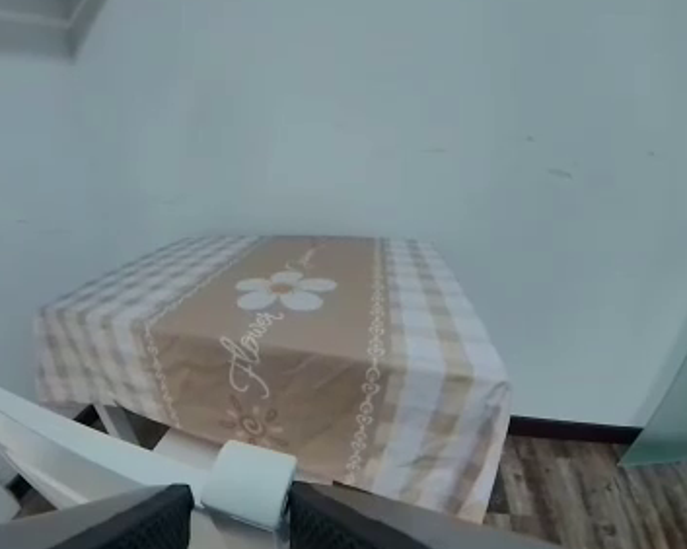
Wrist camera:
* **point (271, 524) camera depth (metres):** 0.08
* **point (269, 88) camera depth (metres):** 0.85
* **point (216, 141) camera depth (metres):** 0.90
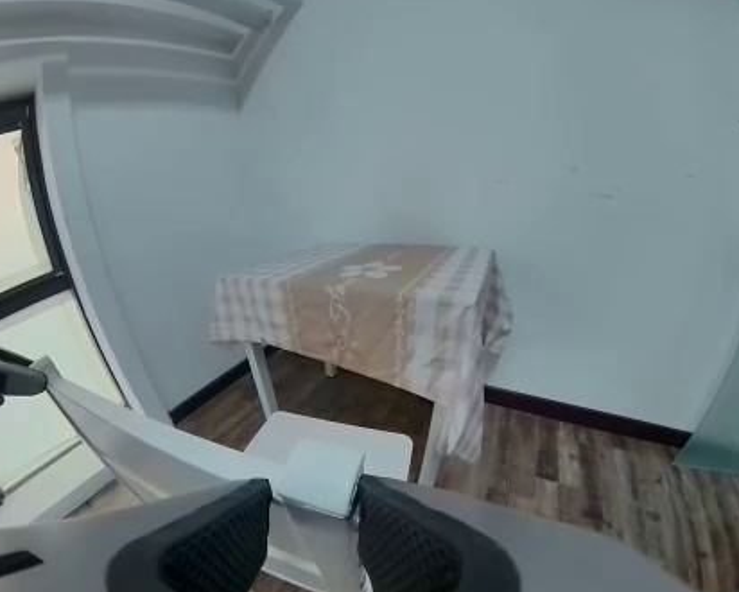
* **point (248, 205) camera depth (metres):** 1.48
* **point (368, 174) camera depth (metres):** 1.21
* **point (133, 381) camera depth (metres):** 0.85
